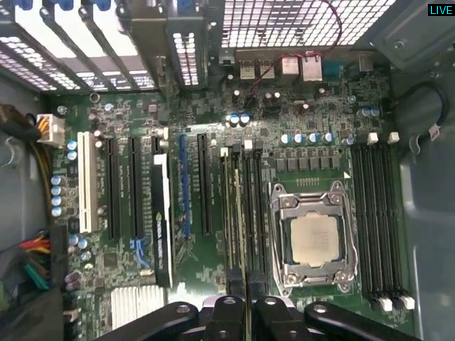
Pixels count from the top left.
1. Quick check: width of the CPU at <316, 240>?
Something like 1.7 inches.
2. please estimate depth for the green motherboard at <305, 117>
Looks like 10.5 inches.
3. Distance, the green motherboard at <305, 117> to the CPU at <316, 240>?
My estimate is 4.5 inches.
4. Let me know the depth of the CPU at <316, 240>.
Somewhere near 9.9 inches.
